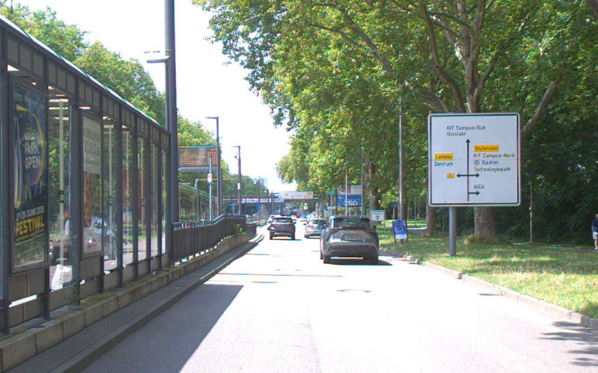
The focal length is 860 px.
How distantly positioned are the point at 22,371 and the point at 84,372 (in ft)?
2.31

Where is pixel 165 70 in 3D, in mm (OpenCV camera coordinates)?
(-3133, -2612, 20260)

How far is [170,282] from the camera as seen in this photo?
1729 cm

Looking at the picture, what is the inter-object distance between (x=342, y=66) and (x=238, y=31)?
573 centimetres

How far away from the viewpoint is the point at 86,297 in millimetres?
10483

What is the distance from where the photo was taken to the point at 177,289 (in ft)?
54.0

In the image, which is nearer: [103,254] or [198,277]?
[103,254]

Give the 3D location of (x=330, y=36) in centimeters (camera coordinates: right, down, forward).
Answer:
(170, -776, 4697)

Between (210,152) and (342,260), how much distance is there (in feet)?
24.7

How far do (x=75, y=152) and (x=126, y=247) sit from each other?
330 centimetres

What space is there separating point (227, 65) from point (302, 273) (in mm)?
18835

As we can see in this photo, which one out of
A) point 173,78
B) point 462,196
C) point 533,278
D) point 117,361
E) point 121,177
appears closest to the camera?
point 117,361

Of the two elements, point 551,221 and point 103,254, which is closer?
point 103,254

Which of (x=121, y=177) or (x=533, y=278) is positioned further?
(x=533, y=278)

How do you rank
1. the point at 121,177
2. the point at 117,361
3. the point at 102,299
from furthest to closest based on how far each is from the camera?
1. the point at 121,177
2. the point at 102,299
3. the point at 117,361

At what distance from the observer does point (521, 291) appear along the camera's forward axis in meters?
17.2

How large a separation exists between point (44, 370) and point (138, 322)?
3623 millimetres

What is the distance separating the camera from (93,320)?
34.8 feet

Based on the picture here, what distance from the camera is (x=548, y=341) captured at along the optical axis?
36.4 ft

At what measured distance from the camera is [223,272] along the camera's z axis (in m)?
23.6

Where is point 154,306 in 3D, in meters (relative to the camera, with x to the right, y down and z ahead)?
(-2.22, 1.76, 13.14)

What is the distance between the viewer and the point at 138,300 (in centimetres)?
1380

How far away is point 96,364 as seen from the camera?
8.57m
